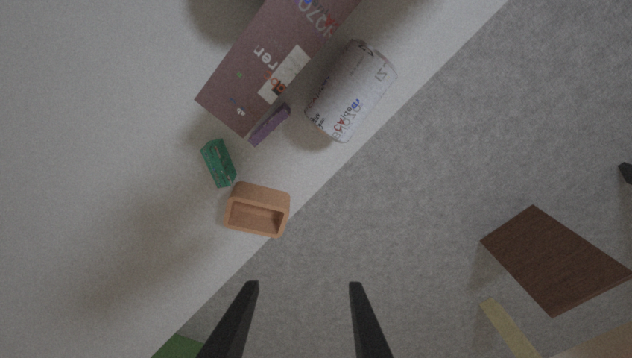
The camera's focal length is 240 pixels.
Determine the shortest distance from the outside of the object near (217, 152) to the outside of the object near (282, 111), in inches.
1.9 inches.
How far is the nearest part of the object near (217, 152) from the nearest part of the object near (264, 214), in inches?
0.5 inches.
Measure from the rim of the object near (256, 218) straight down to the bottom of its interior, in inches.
1.6 inches.
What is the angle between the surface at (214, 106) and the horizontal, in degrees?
0 degrees.
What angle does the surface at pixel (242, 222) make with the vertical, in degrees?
0 degrees.
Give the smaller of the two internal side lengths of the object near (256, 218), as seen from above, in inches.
1.9 inches.
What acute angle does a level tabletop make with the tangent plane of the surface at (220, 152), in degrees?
89 degrees.
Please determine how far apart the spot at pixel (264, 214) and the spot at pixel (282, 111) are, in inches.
7.8 inches.
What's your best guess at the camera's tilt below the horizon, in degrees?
61 degrees.
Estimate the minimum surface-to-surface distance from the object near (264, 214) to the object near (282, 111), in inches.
3.3 inches.
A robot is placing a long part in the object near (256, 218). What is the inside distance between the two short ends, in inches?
3.2 inches.
